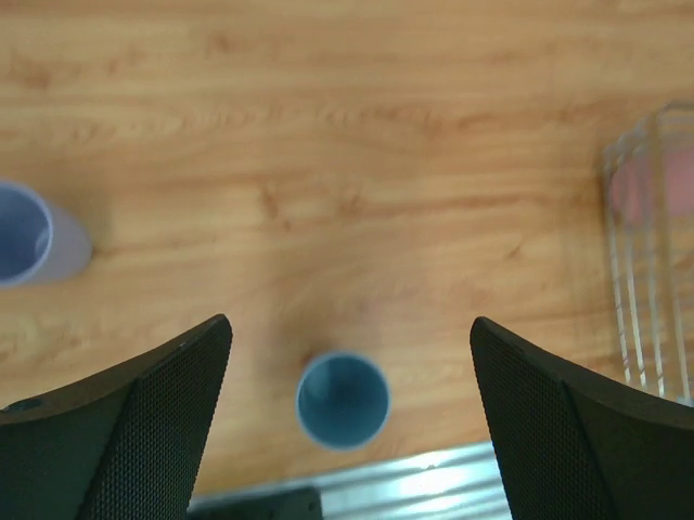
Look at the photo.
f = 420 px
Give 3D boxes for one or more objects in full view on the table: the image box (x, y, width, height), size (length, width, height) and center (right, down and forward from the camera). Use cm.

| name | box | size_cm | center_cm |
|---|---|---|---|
| teal cup | [295, 352, 95, 99] | [7.8, 6.4, 9.9] | [-0.8, 12.6, 39.3] |

